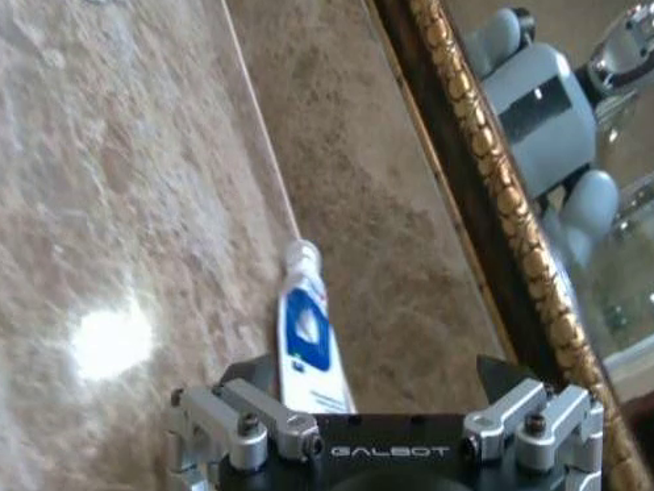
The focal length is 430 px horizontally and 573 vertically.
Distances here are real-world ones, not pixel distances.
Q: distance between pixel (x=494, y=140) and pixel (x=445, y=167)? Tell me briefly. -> It's about 4.2 cm.
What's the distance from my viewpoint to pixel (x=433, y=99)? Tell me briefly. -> 34.7 cm.
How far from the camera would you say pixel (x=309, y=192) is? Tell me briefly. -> Looks like 38.5 cm.
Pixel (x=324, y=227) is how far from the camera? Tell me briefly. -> Pixel (x=324, y=227) sits about 37.8 cm away.
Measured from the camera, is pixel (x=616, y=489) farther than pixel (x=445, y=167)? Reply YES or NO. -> NO
